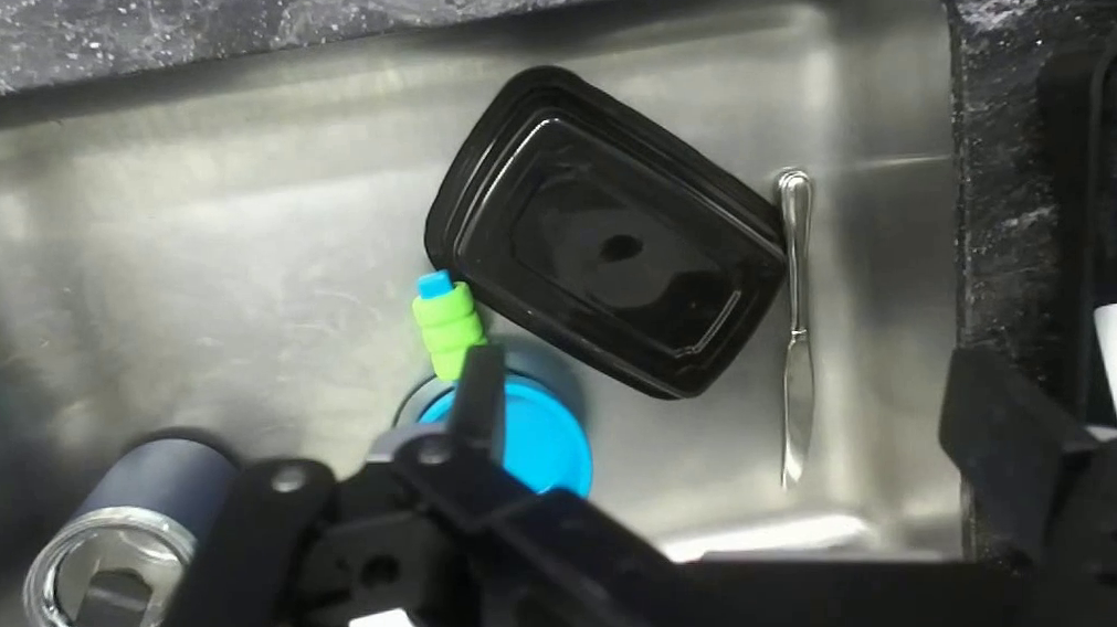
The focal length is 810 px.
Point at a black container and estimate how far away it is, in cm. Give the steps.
Position in the image: (607, 237)
Opposite edges: (460, 148), (756, 325)
Size in the image = sqrt((756 - 460)**2 + (325 - 148)**2) = 345 px
Physical size ~ 20.6 cm
Distance from the camera = focal length * physical size / size in the image = 810 * 20.6 / 345 = 48.4 cm
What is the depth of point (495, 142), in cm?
45.5
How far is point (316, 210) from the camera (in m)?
0.49
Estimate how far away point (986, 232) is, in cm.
39.5
